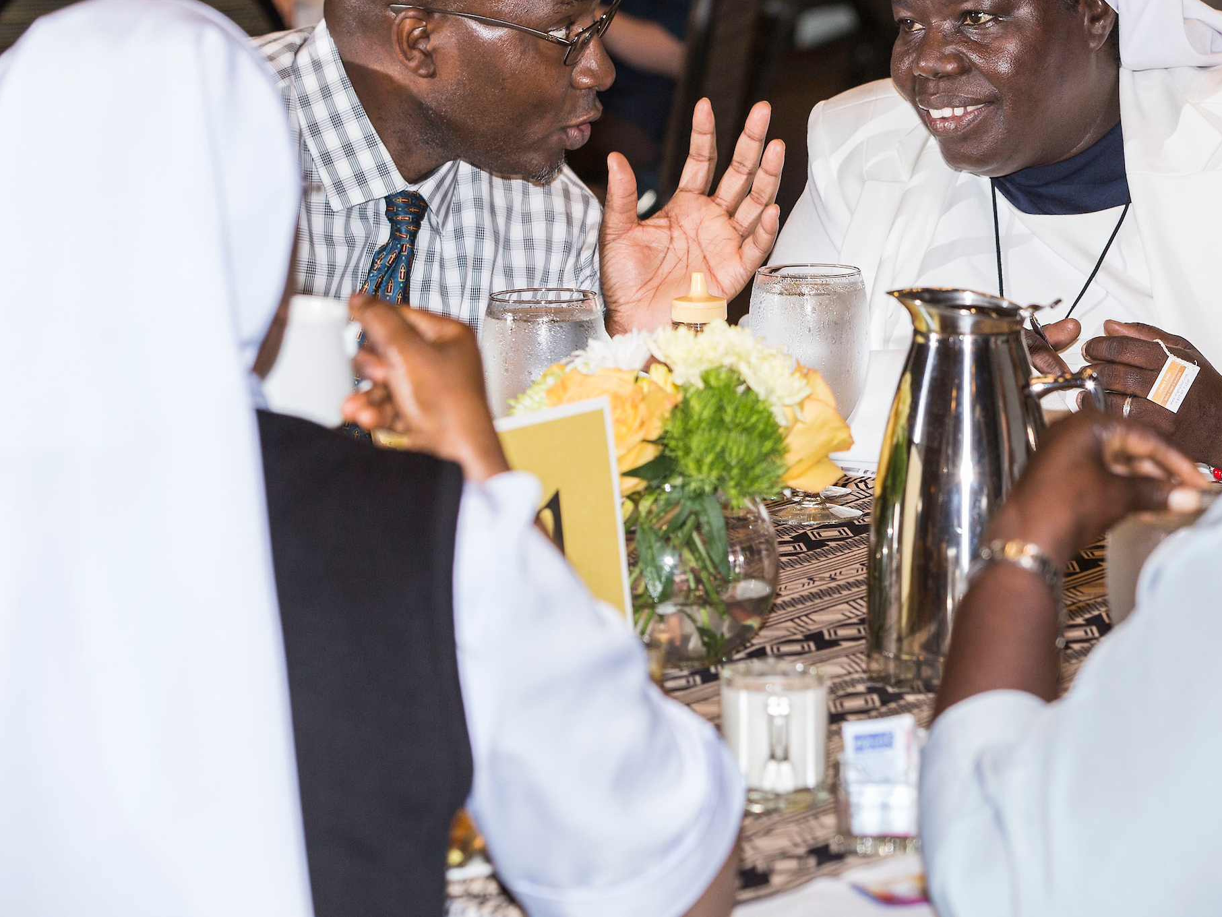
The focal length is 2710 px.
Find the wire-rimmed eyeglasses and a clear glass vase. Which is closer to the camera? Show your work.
Wire-rimmed eyeglasses: pixel (559, 38), depth ≈ 209.6 cm
Clear glass vase: pixel (709, 595), depth ≈ 153.7 cm
Compare the depths: 153.7 < 209.6
Closer: clear glass vase
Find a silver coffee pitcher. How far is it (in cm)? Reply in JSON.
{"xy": [947, 469], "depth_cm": 153.7}
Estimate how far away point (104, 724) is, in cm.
130.5
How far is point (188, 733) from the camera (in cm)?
131.1
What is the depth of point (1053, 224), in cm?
215.7
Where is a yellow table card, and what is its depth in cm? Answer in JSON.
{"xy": [576, 491], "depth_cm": 148.8}
